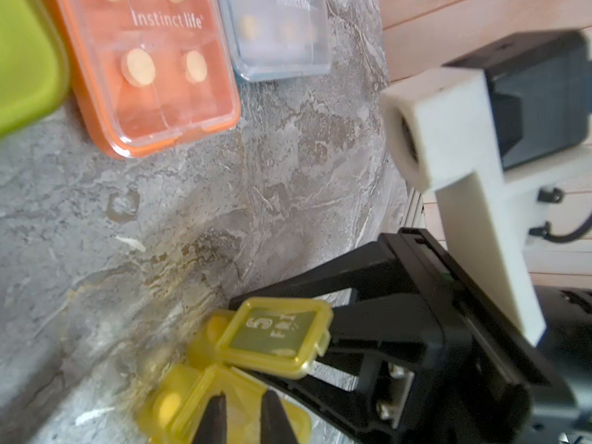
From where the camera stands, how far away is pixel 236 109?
0.136m

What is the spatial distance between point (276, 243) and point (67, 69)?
141 mm

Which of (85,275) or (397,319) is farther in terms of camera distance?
(397,319)

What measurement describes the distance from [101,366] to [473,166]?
0.426 ft

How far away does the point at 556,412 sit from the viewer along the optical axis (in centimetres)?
10.6

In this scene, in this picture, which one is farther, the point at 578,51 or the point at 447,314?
the point at 447,314

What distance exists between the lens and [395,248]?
16.5cm

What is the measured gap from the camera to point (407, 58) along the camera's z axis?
51.7 centimetres

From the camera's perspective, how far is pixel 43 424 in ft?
0.281

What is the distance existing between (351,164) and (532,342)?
0.212m

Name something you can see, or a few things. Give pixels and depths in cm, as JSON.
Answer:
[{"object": "light blue pillbox", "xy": [271, 6], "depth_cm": 15.8}, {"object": "orange pillbox", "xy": [140, 37], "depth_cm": 9.7}]

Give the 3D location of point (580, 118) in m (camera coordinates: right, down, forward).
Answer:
(0.077, -0.027, 0.104)

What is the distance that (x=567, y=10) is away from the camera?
1.442 ft

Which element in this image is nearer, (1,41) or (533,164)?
(1,41)

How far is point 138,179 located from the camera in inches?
4.52

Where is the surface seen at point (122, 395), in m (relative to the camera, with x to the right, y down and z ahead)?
(-0.062, 0.057, 0.108)

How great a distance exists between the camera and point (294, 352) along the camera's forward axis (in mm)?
112

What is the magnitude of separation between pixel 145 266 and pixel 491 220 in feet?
0.382
